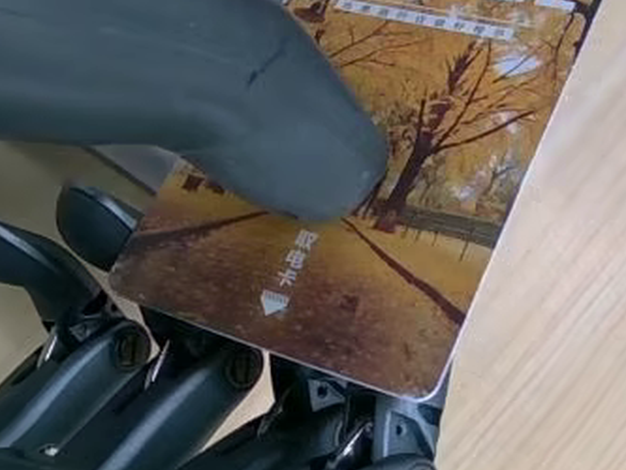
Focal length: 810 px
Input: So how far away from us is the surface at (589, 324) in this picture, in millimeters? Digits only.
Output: 216
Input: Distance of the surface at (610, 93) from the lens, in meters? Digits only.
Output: 0.213
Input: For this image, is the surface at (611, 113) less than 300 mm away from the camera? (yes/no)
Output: Yes.
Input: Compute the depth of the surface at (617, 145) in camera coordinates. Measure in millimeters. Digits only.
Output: 215
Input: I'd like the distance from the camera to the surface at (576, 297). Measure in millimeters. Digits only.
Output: 214
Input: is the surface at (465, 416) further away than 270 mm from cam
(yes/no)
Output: No.
